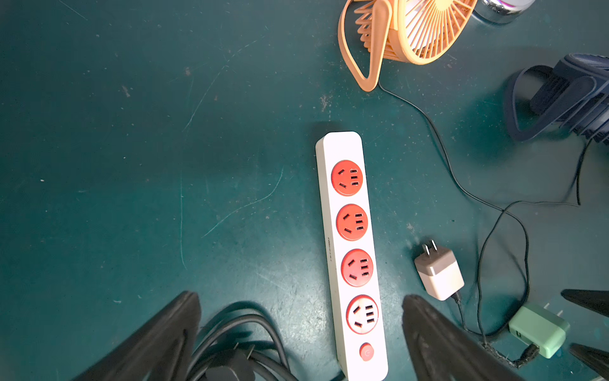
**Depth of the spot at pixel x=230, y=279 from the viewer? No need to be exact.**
Roughly 22 centimetres

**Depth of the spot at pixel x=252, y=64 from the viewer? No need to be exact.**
Roughly 24 centimetres

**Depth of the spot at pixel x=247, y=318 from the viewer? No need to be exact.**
Roughly 21 centimetres

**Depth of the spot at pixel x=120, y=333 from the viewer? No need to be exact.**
Roughly 20 centimetres

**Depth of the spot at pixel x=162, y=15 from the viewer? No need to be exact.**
Roughly 23 centimetres

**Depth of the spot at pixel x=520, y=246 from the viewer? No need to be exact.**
Roughly 31 centimetres

